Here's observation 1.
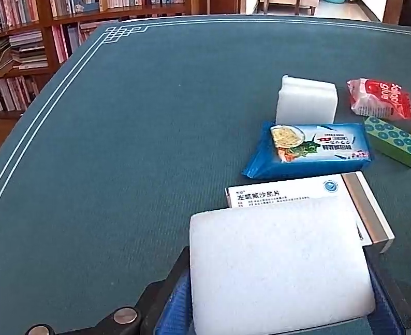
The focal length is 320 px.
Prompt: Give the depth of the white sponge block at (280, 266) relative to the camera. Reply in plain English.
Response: About 9.5 cm from the camera.

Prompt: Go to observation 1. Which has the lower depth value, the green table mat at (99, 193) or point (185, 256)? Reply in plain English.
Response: Point (185, 256), I think.

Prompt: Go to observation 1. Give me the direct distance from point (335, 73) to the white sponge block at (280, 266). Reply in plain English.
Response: roughly 33.7 cm

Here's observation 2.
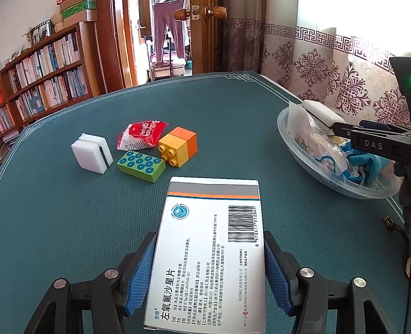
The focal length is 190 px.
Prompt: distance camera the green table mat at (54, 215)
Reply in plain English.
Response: Somewhere near 18.8 cm.

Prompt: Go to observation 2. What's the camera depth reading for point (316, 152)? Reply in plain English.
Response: The camera is 20.7 cm from point (316, 152).

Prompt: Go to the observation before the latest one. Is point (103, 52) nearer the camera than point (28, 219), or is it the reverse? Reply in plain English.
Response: Point (28, 219) is the nearer one.

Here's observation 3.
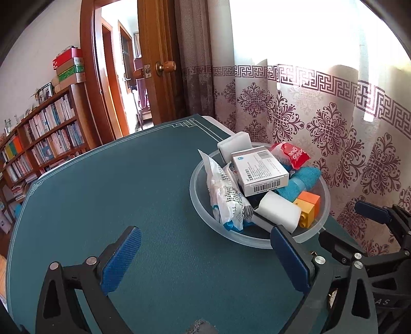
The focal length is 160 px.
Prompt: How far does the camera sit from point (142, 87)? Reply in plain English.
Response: 213.5 cm or so.

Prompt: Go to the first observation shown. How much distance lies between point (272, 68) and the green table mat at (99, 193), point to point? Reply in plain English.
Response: roughly 25.4 cm

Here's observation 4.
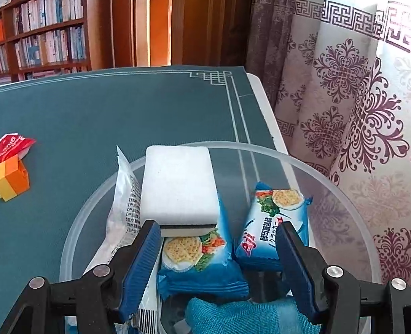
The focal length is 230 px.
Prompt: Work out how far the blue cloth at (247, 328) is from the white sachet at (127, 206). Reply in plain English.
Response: Close to 10.1 cm.

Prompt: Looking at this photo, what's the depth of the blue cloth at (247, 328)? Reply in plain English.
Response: About 9.8 cm from the camera.

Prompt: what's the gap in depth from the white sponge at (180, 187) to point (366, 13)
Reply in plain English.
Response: Point (366, 13) sits 16.0 cm further back.

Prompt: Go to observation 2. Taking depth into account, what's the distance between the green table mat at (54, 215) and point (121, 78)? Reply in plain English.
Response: Roughly 130.7 cm in a straight line.

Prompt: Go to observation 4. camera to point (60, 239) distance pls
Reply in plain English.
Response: Somewhere near 17.3 cm.

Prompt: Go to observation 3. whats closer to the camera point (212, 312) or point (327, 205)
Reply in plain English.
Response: Point (212, 312) is in front.

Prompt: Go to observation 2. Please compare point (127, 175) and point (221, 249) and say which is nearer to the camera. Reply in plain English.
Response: The closer one is point (221, 249).

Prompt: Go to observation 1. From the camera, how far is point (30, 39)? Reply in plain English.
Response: Point (30, 39) sits about 144.1 cm away.

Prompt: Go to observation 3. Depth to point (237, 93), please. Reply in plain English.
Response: That's 54.1 cm.

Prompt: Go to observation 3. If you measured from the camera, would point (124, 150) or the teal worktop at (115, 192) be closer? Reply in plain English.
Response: Pretty sure it's the teal worktop at (115, 192).

